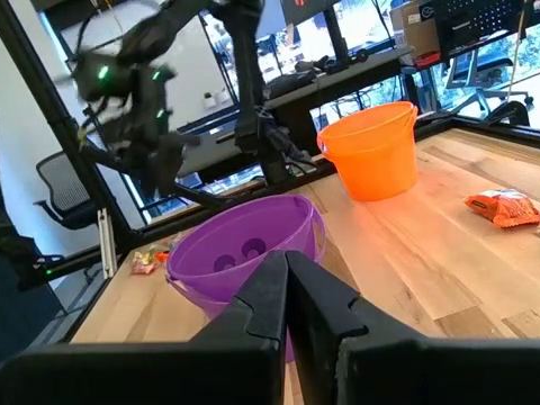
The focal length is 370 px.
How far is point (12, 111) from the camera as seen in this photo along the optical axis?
2960mm

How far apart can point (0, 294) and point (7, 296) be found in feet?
0.152

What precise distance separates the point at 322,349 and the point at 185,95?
3.504 metres

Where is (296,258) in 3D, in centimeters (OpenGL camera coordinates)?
(0.7, -1.5, -9.9)

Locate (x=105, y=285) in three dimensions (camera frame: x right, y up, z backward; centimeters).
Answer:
(-30.4, -15.2, -66.1)

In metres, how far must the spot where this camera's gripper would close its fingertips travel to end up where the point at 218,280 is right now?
0.183

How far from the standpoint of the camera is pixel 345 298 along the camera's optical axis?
7.4 centimetres

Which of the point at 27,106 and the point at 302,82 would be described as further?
the point at 27,106

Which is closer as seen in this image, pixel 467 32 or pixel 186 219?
pixel 186 219

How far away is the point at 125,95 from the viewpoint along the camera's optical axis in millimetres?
536

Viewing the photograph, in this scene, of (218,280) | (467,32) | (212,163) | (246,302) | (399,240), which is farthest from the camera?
(467,32)

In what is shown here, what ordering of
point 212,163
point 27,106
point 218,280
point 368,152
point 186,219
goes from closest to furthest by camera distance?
1. point 218,280
2. point 368,152
3. point 186,219
4. point 212,163
5. point 27,106

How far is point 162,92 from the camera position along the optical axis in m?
0.568

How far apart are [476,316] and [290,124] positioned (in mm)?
859

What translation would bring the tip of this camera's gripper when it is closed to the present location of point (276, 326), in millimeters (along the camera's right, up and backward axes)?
(-6, -2, 46)

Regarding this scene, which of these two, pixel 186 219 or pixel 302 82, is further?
pixel 302 82

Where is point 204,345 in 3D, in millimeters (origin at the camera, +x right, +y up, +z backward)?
(-7, -14, -36)

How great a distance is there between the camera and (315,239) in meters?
0.332

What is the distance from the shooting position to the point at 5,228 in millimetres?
741

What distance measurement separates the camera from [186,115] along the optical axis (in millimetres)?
3385

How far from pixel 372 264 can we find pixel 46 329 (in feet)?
9.351

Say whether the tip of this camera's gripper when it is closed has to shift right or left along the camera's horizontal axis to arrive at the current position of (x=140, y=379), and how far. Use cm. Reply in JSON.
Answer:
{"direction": "left", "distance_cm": 2.0}

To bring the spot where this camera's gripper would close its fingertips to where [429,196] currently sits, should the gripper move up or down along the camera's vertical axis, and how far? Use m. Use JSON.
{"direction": "up", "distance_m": 0.028}

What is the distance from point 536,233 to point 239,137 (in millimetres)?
509

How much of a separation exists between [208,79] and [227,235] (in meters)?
3.144

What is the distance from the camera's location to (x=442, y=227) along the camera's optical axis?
1.433ft

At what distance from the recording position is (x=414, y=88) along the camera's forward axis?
264.3 centimetres
